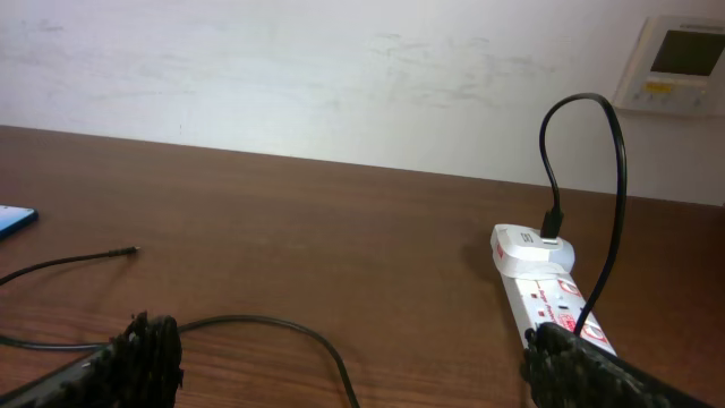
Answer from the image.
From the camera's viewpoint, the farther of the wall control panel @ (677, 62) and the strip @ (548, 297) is the wall control panel.
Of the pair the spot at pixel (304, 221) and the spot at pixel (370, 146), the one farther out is the spot at pixel (370, 146).
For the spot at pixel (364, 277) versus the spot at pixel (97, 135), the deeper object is the spot at pixel (97, 135).
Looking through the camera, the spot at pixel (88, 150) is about 603 millimetres away.
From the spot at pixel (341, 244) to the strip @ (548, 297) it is 218 millimetres.
